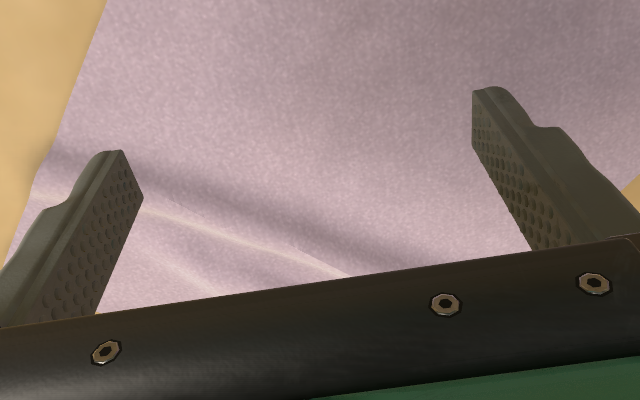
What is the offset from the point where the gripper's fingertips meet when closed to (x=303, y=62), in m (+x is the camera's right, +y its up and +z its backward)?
(-0.001, 0.047, -0.072)

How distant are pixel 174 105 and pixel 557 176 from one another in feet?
0.61

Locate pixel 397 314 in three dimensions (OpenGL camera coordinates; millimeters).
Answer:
(11, -16, -72)

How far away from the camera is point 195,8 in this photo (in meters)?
0.22

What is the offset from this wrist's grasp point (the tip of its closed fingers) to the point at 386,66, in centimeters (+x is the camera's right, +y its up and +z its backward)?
(3.8, 4.6, -7.5)

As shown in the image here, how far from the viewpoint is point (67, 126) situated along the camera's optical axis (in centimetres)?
24.8

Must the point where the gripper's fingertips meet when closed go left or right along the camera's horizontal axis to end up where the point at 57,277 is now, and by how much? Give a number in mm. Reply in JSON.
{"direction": "left", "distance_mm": 54}

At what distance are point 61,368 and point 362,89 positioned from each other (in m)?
0.20

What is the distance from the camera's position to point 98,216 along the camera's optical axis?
0.458ft

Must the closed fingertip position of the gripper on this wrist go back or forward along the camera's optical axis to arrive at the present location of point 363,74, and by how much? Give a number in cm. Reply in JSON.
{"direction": "forward", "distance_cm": 7.6}

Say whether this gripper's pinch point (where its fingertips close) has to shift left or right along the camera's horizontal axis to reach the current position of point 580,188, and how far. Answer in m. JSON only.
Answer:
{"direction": "right", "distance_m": 0.062}

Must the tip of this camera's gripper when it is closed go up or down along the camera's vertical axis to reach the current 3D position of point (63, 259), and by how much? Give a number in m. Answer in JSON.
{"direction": "down", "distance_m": 0.032}

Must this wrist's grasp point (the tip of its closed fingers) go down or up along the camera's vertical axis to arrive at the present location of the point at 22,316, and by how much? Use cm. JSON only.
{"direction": "down", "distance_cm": 4.1}

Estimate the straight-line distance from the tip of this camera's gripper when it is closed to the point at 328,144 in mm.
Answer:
99

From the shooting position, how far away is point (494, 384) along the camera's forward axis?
61 mm

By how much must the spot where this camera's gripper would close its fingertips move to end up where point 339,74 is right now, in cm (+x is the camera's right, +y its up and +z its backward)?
(1.6, 4.2, -7.6)

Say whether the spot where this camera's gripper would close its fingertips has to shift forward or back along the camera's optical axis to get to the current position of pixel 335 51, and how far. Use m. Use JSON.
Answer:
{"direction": "forward", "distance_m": 0.070}

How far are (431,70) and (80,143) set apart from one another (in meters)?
0.18

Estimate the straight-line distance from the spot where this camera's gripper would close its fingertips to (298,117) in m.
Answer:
0.09

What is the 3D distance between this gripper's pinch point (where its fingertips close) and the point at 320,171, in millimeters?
107
